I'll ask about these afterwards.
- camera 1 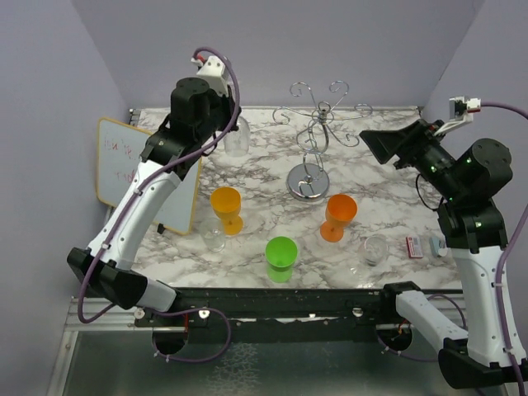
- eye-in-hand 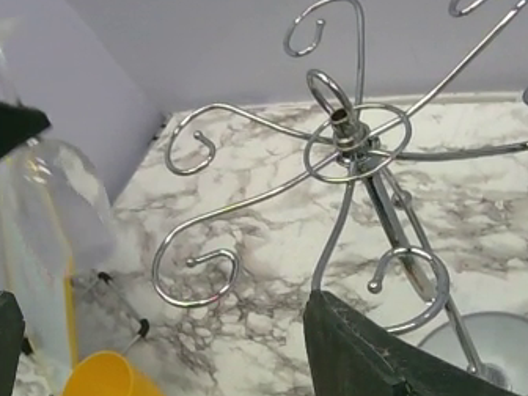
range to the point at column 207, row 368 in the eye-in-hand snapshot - 696 millimeters
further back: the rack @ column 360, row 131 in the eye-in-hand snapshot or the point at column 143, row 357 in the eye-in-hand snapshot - the point at column 143, row 357 in the eye-in-hand snapshot
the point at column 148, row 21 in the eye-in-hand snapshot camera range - 938 millimeters
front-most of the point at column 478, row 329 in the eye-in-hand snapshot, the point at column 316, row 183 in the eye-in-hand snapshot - the point at column 478, row 329 in the eye-in-hand snapshot
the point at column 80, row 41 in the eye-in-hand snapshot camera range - 1001 millimeters
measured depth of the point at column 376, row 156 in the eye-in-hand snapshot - 324 millimeters
